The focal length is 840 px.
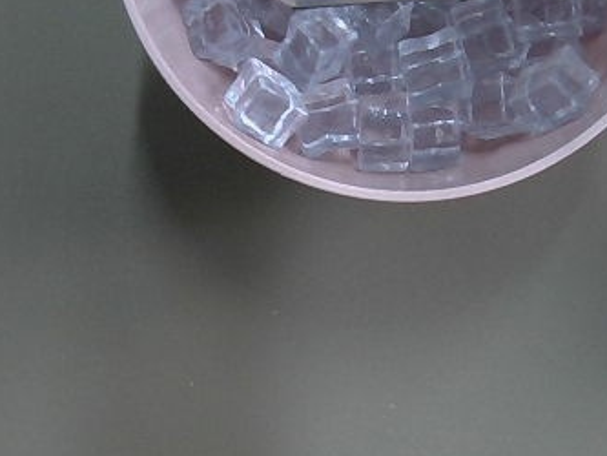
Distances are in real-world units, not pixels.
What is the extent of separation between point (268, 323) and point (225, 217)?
5.1cm

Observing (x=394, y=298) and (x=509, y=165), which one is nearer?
(x=509, y=165)

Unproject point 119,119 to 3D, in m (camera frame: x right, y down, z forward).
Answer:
(-0.082, -0.048, 0.383)

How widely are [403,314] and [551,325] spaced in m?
0.07

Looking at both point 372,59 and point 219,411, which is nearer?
point 372,59

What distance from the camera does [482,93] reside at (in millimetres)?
321

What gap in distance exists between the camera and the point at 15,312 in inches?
14.97

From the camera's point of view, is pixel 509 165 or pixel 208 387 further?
pixel 208 387

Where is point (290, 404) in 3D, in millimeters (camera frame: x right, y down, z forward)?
(-6, 79, 372)

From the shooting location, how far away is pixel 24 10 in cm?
38.7

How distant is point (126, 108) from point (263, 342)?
0.12m

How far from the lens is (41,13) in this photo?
15.24 inches

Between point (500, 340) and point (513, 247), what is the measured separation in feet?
0.14

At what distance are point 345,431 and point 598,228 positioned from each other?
0.14 meters

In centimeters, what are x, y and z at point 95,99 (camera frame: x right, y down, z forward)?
(-9.2, -5.7, 38.4)

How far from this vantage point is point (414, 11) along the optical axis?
319mm

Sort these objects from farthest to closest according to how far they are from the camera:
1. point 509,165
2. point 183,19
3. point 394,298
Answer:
point 394,298 > point 183,19 > point 509,165

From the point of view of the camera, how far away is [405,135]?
1.074 feet

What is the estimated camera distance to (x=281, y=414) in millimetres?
372

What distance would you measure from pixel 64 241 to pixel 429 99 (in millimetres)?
173

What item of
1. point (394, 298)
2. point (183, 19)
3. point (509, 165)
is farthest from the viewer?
point (394, 298)

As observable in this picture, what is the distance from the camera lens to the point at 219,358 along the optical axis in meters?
0.38

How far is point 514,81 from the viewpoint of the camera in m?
0.32
